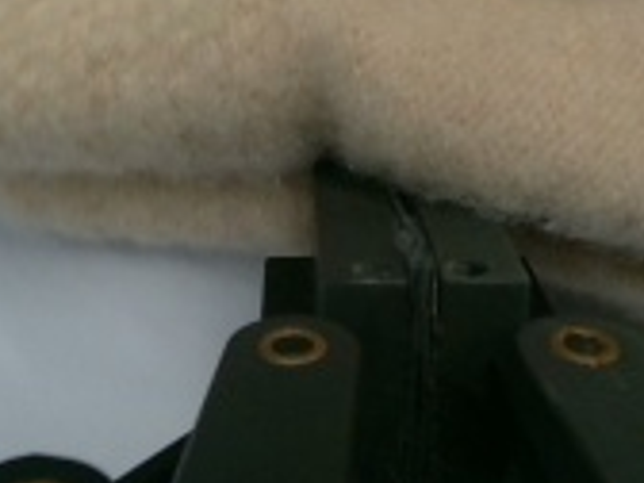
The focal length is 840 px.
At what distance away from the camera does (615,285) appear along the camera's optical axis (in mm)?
90

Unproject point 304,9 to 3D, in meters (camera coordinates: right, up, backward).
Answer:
(-0.002, 0.023, -0.081)

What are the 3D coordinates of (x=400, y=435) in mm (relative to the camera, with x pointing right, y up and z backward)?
(7, -18, -81)

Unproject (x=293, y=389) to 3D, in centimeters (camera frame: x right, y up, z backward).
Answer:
(-0.2, -1.1, -6.7)

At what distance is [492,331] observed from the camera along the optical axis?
77 mm

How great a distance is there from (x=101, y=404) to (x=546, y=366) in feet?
0.212

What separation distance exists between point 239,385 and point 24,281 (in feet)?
0.212

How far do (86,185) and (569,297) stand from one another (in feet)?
0.186

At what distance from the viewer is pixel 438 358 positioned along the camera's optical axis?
0.078 metres

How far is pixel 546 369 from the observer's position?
0.069 meters

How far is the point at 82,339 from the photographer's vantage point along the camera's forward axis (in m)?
0.116

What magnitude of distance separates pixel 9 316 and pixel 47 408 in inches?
0.61

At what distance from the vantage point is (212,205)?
0.314 ft

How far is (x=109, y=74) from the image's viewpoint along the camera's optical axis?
0.093 meters

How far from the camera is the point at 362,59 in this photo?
0.267ft

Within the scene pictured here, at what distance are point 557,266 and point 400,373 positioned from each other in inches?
0.93

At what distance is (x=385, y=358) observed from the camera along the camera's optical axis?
79 mm
